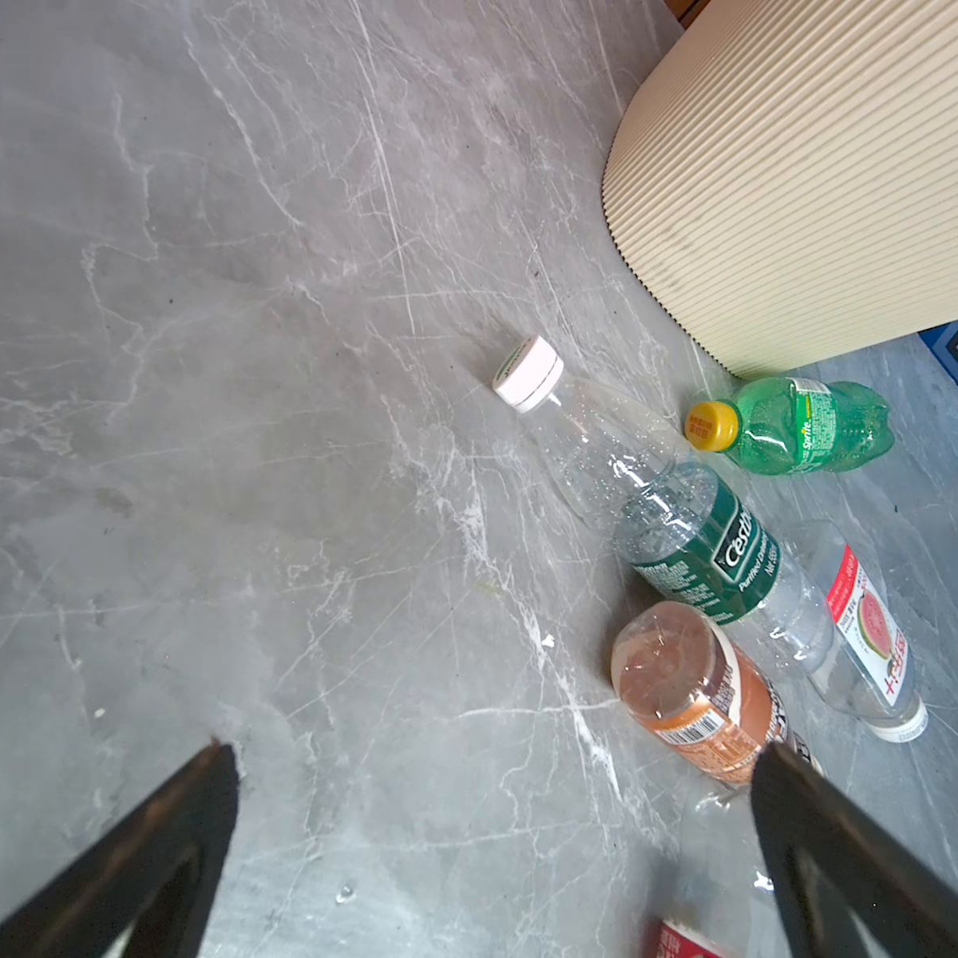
1. Scanning this image right to left, as in Arabic, would you reach the cream slatted bin located at column 880, row 168 before or after the centre?
a: after b: before
b: before
2. If the gripper moves left in the camera's view, relative to the green bottle located at column 789, row 427 is it heading toward it or away from it?
a: toward it b: away from it
b: away from it
3. If a plan requires the green bottle located at column 789, row 427 to be left of the gripper in the camera view, is that requirement met?
a: yes b: no
b: no
